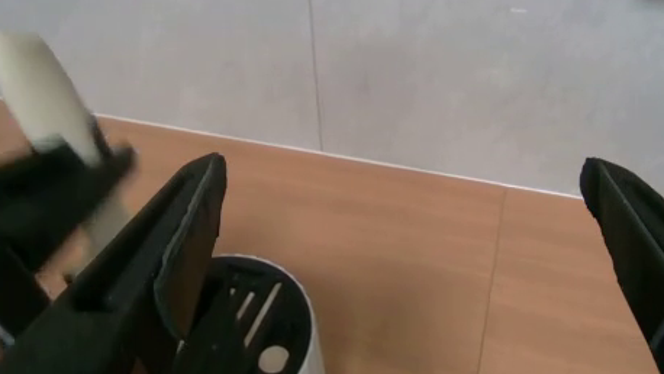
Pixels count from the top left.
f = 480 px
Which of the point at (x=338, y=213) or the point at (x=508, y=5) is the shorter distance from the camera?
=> the point at (x=508, y=5)
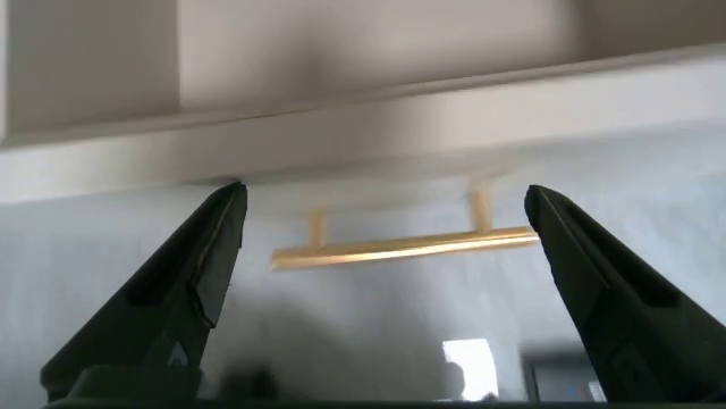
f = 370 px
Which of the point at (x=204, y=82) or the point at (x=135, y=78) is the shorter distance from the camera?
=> the point at (x=135, y=78)
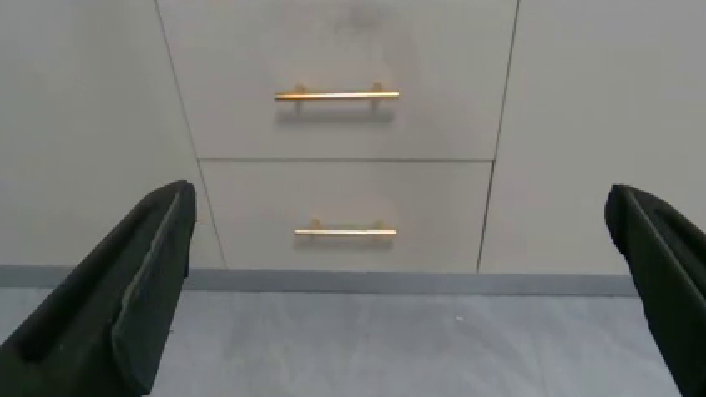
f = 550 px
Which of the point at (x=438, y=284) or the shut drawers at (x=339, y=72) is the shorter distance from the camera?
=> the shut drawers at (x=339, y=72)
